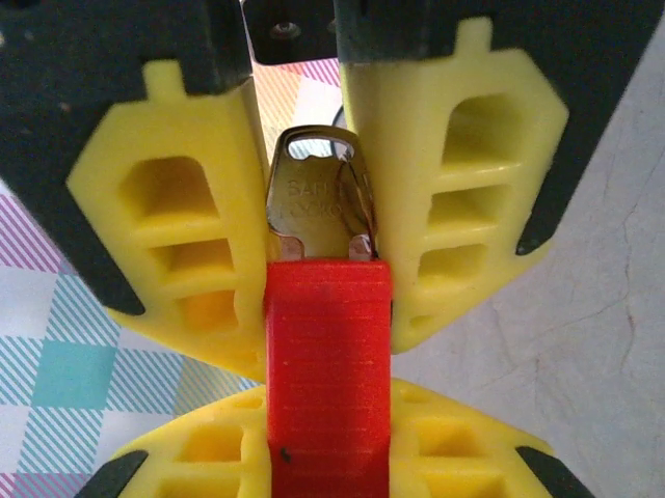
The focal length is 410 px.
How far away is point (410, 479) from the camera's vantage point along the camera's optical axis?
0.058 m

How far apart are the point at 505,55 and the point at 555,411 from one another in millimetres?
215

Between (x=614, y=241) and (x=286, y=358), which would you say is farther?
(x=614, y=241)

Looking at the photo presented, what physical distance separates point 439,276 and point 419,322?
0.036ft

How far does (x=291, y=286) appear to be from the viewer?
0.063 meters

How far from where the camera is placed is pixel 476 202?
0.060 metres

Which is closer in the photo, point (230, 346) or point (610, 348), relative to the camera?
point (230, 346)

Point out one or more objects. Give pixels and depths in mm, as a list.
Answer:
- red padlock (327,363): 64 mm
- key (317,202): 69 mm

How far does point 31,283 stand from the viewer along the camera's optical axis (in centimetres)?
51.8

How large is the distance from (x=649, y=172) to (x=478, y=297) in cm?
16.9

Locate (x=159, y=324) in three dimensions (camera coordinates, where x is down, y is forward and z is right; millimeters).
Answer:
(11, 63, -26)

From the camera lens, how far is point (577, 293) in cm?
20.5

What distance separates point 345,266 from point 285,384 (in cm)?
2.1

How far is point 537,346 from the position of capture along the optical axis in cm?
22.1

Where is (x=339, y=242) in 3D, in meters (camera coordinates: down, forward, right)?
(-0.001, 0.068, 0.002)

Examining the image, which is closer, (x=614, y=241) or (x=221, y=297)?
(x=221, y=297)

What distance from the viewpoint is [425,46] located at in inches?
1.61

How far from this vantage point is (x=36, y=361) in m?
0.523
